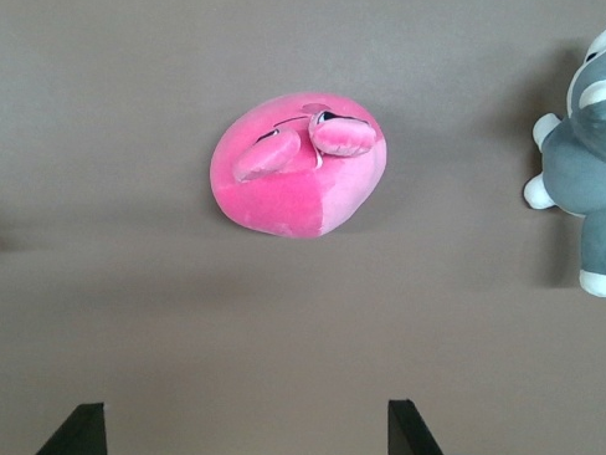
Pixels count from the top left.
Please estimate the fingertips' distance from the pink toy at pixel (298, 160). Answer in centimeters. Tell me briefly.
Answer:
The gap is 29.8 centimeters.
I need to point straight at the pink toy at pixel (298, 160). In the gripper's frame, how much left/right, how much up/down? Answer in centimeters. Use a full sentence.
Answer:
Move the gripper 3.1 centimeters to the right and 9.4 centimeters up.
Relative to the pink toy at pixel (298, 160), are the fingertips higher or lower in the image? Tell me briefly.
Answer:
In the image, the fingertips appear lower than the pink toy at pixel (298, 160).
